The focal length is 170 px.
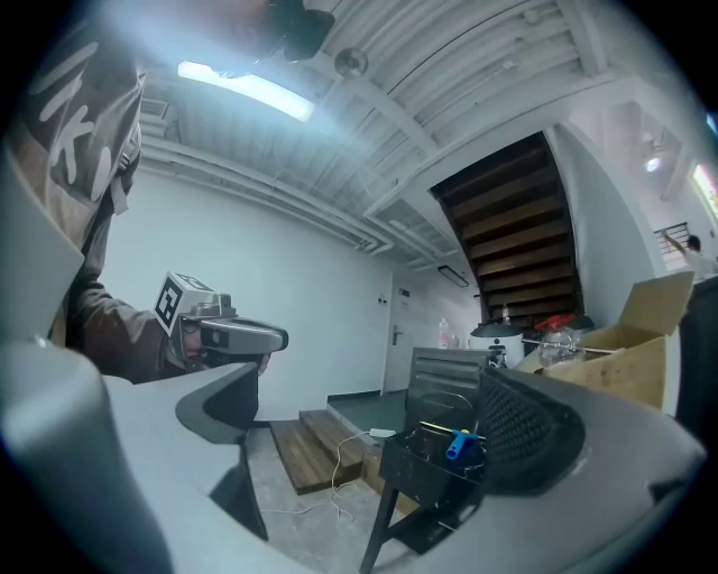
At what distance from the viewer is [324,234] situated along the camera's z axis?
2316 millimetres

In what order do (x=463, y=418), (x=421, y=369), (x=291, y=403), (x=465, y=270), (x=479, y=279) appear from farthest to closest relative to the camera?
1. (x=465, y=270)
2. (x=479, y=279)
3. (x=291, y=403)
4. (x=421, y=369)
5. (x=463, y=418)

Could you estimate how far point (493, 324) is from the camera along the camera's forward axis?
1366mm

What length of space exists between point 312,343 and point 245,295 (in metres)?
0.935

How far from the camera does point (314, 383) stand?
181.2cm

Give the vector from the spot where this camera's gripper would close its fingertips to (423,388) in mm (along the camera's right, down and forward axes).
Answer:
(429, 631, 863)

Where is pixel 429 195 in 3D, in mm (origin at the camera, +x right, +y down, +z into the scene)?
(754, -968, 1624)

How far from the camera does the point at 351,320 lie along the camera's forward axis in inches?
92.05

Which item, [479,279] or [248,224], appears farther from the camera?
[479,279]

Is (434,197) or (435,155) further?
(434,197)

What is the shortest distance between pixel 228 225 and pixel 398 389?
3486 mm

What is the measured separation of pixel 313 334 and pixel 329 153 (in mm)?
2055

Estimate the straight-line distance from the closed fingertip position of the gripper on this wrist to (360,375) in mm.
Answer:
2469

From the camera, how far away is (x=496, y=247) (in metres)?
1.638

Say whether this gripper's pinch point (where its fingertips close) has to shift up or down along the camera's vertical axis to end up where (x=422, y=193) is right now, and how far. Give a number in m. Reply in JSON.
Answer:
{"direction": "up", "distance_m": 1.038}

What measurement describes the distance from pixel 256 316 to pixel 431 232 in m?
2.721

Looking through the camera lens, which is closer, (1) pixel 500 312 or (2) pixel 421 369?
(2) pixel 421 369

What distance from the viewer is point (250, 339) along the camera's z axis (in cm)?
17.2

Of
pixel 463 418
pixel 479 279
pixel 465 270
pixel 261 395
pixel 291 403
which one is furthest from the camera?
pixel 465 270

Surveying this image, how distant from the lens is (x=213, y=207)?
1.440 meters

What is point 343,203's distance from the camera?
7.272ft

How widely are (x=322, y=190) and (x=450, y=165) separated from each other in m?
1.528

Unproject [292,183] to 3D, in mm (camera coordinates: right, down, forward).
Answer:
(-862, -1307, 1889)

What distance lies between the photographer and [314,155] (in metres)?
1.513

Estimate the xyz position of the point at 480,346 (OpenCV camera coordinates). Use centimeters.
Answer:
(114.0, 58.5, 133.2)

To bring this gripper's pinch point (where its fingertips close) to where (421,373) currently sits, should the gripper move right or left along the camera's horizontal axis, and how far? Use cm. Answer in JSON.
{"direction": "right", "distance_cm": 42.4}

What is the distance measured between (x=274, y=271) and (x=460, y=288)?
468.5cm
